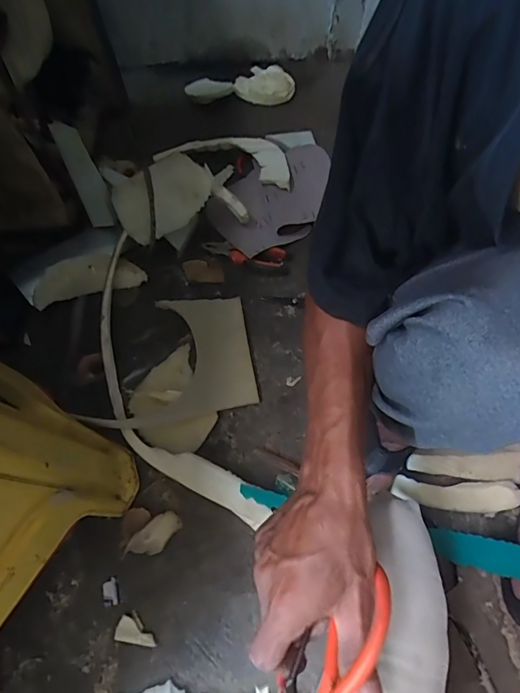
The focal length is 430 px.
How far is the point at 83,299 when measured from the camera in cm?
71.7

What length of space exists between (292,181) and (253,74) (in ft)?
1.386

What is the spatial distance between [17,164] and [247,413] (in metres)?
0.479

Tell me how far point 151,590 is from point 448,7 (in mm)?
627

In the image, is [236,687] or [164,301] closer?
[236,687]

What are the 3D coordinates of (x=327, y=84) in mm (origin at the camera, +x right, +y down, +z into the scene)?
(167, -645, 1051)

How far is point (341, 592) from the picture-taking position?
286 millimetres

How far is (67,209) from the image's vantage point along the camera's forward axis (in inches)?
28.09

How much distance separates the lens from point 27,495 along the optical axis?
1.348 ft

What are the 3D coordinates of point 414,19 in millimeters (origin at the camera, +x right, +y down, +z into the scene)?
(75, -160, 208)

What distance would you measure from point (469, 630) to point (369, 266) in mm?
487

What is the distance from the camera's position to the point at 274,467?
60.5cm

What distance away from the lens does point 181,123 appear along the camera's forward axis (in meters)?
0.856

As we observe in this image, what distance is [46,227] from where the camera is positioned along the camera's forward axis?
736 millimetres

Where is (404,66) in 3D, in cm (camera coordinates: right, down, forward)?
(7.6, -14.7, 22.3)

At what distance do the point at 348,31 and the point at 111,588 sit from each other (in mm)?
1273

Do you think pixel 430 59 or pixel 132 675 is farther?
pixel 132 675

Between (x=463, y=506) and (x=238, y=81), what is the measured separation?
1.014 m

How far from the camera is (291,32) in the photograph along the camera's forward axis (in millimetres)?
1057

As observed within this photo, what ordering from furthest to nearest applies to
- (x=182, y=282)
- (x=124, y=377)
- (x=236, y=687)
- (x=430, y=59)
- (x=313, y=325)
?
(x=182, y=282) → (x=124, y=377) → (x=236, y=687) → (x=313, y=325) → (x=430, y=59)

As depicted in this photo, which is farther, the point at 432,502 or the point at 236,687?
the point at 432,502

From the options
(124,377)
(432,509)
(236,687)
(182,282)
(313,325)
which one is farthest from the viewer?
(182,282)

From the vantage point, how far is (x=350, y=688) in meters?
0.267
